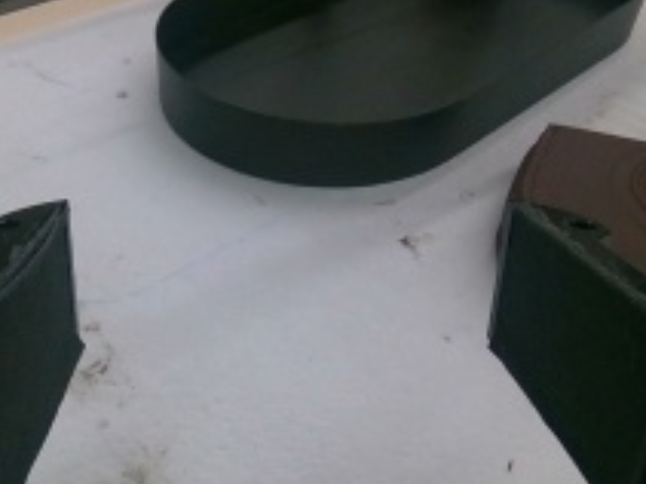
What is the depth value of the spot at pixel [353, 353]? ~20.9 centimeters
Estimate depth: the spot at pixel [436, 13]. ~39.0 centimeters
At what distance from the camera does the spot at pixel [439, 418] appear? ~19.5 centimeters
